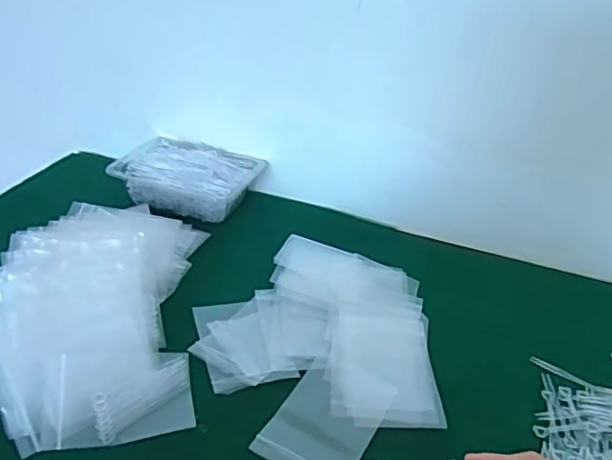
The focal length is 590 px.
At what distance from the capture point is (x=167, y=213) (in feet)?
2.485

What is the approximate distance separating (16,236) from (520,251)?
0.728 m

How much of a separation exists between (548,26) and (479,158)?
221mm

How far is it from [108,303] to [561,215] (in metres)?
0.692

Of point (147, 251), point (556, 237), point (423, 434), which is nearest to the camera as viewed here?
point (423, 434)

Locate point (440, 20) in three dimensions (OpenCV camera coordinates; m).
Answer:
(0.216, -0.337, 0.956)

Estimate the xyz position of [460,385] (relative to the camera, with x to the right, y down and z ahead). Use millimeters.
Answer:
(143, 144, 550)

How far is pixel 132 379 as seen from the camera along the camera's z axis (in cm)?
51.7

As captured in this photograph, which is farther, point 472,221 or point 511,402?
point 472,221

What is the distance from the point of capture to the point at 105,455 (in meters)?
0.478

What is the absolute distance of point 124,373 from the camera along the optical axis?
0.519 meters

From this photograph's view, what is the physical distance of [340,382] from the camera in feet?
1.778

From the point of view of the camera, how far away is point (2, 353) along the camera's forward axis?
496 mm

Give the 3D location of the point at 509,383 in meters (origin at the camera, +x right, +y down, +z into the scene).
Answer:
(0.191, 0.144, 0.558)

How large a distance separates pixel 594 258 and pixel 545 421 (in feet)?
1.431

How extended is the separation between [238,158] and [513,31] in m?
0.473

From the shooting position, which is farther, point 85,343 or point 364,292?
point 364,292

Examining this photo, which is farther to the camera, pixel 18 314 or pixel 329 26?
pixel 329 26

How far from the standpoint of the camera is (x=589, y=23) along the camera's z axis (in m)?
0.857

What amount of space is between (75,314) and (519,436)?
1.324 ft

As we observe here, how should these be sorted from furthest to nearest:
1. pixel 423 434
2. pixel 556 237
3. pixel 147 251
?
pixel 556 237, pixel 147 251, pixel 423 434

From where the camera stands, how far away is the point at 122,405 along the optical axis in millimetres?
501

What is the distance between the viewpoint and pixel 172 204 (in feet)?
2.465
